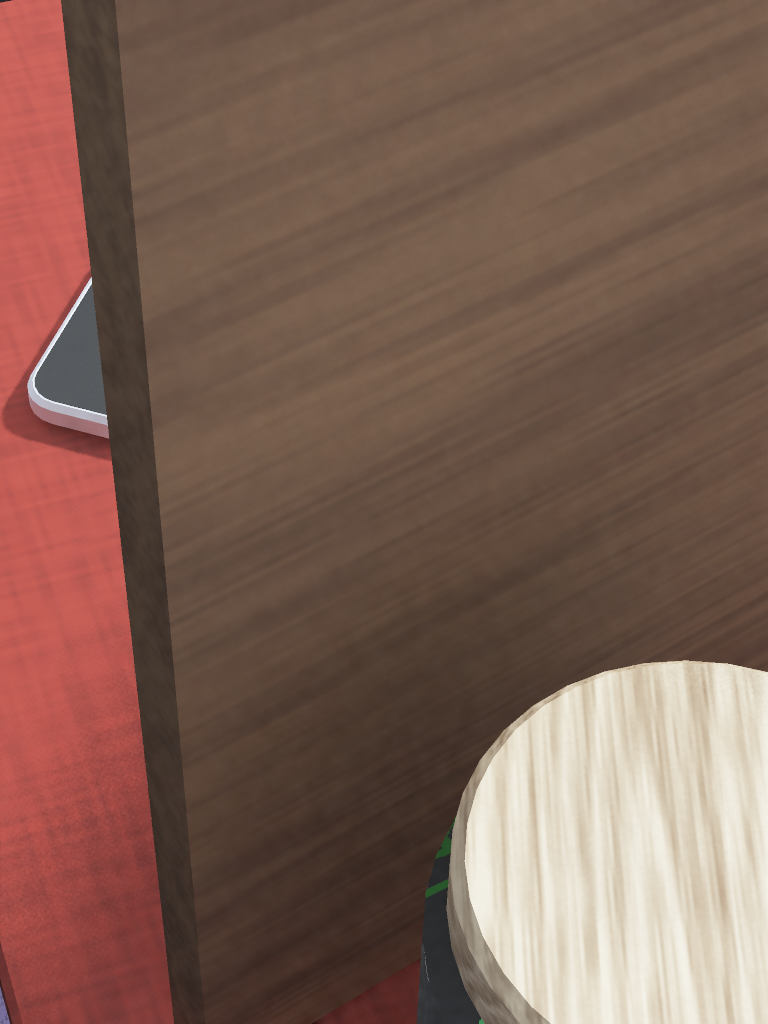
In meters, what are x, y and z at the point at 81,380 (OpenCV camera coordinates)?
(-0.079, -0.034, 0.559)

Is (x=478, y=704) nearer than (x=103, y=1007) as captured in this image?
Yes

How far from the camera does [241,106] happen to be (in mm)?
259

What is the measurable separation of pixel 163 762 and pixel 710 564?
119 mm

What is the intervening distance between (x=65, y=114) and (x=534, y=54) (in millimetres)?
382

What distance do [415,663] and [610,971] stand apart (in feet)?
0.307

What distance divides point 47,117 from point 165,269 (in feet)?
1.281

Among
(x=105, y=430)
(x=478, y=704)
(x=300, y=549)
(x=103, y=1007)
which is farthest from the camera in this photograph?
(x=105, y=430)

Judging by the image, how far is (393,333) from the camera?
0.307 m

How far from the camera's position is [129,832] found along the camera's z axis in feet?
1.565

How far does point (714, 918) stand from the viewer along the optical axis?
0.967 ft

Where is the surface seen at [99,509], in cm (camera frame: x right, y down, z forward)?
(-7.2, -0.1, 54.0)

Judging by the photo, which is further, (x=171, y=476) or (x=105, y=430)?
(x=105, y=430)

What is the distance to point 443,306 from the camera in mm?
309

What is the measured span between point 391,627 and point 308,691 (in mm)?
18

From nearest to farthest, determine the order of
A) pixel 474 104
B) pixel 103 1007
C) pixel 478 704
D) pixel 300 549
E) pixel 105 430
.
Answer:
pixel 474 104, pixel 300 549, pixel 478 704, pixel 103 1007, pixel 105 430

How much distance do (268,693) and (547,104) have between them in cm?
11.1

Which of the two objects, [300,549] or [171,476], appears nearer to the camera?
[171,476]

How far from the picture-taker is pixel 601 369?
0.345m

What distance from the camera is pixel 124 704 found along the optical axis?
0.500 metres

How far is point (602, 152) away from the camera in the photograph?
0.308 metres

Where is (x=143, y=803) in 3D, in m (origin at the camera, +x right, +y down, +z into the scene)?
(-0.054, 0.066, 0.482)

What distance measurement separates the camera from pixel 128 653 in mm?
510
